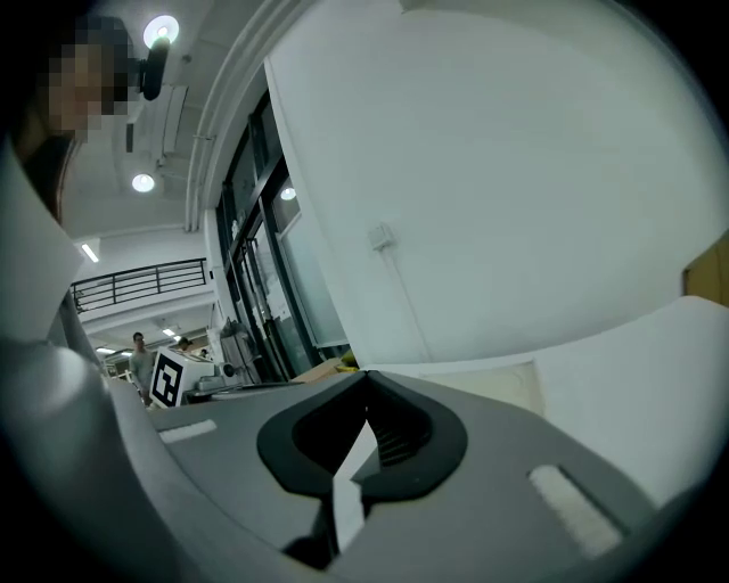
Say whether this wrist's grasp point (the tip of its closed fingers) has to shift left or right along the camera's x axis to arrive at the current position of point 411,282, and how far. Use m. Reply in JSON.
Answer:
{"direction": "right", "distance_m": 0.178}

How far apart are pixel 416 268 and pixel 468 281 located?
7.29 inches

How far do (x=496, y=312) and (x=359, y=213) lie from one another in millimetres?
633

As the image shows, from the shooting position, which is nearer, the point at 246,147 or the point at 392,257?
the point at 392,257

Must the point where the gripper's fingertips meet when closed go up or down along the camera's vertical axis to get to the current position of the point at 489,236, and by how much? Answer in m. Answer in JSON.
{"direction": "up", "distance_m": 0.210}

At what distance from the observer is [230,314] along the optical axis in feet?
9.917

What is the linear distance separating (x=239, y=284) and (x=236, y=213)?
1477mm

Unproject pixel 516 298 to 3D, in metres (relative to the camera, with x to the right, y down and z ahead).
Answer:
(0.464, 0.034, 0.427)

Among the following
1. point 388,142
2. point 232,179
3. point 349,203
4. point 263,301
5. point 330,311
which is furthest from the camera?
point 232,179

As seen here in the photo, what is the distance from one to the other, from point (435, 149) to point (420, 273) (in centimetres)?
44.3

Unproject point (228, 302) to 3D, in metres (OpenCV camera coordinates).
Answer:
(-2.882, 0.306, 3.056)

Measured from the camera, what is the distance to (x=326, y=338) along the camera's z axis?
1535 mm

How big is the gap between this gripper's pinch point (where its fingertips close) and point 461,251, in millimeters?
535

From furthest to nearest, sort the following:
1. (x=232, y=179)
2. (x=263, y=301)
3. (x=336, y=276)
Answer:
(x=232, y=179) → (x=263, y=301) → (x=336, y=276)

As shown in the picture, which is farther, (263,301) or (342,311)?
(263,301)

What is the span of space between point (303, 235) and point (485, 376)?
1.551m

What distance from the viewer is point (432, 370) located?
1.665ft

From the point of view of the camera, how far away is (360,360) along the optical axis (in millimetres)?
808

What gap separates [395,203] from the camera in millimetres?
597

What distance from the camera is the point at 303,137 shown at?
2.622ft

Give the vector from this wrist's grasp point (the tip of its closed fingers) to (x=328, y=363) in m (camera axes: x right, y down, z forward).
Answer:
(-0.178, 0.329, 0.706)

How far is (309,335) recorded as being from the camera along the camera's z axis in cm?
161.4

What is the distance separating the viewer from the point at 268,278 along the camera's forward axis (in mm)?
1983

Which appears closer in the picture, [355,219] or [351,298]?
[355,219]

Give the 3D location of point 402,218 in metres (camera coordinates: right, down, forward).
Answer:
(0.136, -0.255, 0.595)

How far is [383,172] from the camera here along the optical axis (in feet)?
1.956

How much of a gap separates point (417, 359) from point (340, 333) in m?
0.867
